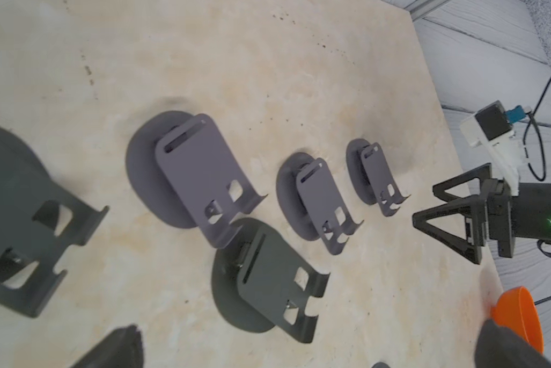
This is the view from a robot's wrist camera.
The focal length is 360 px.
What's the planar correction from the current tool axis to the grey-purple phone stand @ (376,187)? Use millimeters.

You'd move 95 mm right and 171 mm down.

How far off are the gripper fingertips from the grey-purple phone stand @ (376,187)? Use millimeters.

It's 367 mm.

